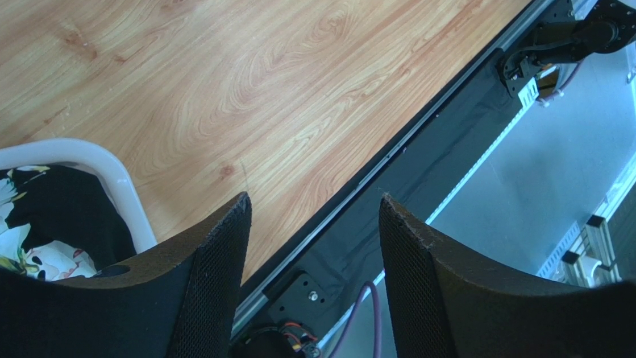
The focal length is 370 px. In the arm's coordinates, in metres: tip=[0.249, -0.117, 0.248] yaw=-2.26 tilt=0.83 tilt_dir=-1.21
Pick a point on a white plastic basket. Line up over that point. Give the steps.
White plastic basket: at (76, 153)
Spot straight below the gripper: (196, 134)
Offset right in the image ≈ -0.091 m
Offset up in the image ≈ 0.005 m (measured parallel to the ground, though from here the point appears below the landing spot)
Image right, in the arm's axes = (cos(yaw), sin(yaw)) = (cos(-2.26), sin(-2.26)) = (-0.636, -0.772)
Image up, in the arm's axes = (-sin(yaw), cos(yaw)) = (0.772, -0.636)
Move = offset right × image right + offset up × image up = -0.091 × (-0.636, -0.772) + 0.005 × (0.772, -0.636) = (0.062, 0.067) m
Target = tip + move = (0.249, -0.117) + (0.062, 0.067) = (0.311, -0.050) m
Distance to move = √(0.062² + 0.067²) = 0.091 m
Lined up before moving (within 0.02 m)? 0.091 ≥ 0.02, so no
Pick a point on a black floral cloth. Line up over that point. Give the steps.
Black floral cloth: at (36, 223)
Spot straight below the gripper: (196, 134)
Offset right in the image ≈ -0.109 m
Offset up in the image ≈ -0.025 m
Image right, in the arm's axes = (cos(yaw), sin(yaw)) = (cos(-2.26), sin(-2.26)) = (-0.636, -0.772)
Image up, in the arm's axes = (-sin(yaw), cos(yaw)) = (0.772, -0.636)
Move = offset right × image right + offset up × image up = -0.109 × (-0.636, -0.772) + (-0.025) × (0.772, -0.636) = (0.050, 0.100) m
Target = tip + move = (0.249, -0.117) + (0.050, 0.100) = (0.299, -0.017) m
Distance to move = √(0.050² + 0.100²) = 0.112 m
Lined up before moving (within 0.02 m)? 0.112 ≥ 0.02, so no
